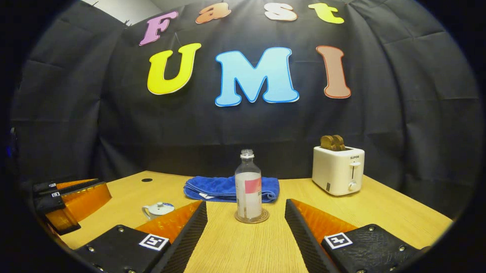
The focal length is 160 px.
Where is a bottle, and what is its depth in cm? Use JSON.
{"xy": [247, 172], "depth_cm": 30.8}
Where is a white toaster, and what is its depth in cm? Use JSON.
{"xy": [338, 164], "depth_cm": 38.0}
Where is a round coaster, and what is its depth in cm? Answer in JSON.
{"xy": [262, 217], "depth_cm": 32.5}
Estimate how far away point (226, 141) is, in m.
0.61
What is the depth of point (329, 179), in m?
0.41
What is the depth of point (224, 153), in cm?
62.1
